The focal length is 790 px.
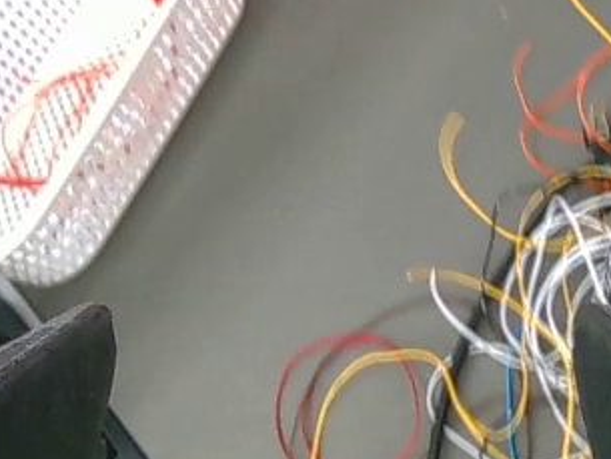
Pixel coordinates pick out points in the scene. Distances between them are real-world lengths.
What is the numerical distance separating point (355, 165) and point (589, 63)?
165mm

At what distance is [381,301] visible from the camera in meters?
0.476

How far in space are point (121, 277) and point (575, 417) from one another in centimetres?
34.9

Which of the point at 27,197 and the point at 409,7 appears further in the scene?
the point at 27,197

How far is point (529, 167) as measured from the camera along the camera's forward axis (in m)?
0.464

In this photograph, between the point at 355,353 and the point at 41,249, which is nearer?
the point at 355,353

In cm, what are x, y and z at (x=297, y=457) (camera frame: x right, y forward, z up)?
(-0.4, 46.1, -13.3)

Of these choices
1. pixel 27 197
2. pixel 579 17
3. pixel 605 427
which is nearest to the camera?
pixel 605 427

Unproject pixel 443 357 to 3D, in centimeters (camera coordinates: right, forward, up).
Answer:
(7.8, 44.1, -7.2)

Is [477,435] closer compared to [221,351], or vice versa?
[477,435]

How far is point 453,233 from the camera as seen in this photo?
47.1cm

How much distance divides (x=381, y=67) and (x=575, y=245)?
0.209 m

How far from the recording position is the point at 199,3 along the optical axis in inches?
23.40

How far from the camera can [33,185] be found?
26.97 inches

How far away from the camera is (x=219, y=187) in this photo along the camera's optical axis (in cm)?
58.5

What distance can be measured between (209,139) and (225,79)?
2.22 inches

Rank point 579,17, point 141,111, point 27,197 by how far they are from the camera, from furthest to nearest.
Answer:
1. point 27,197
2. point 141,111
3. point 579,17

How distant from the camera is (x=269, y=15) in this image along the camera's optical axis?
64.3cm

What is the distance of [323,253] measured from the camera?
0.513 m

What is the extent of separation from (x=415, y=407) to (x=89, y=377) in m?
0.323

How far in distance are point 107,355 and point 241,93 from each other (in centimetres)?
49.0

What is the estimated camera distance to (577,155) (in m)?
0.450

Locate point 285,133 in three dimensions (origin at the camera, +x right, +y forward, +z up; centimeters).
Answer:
(-1.4, 57.7, 7.1)
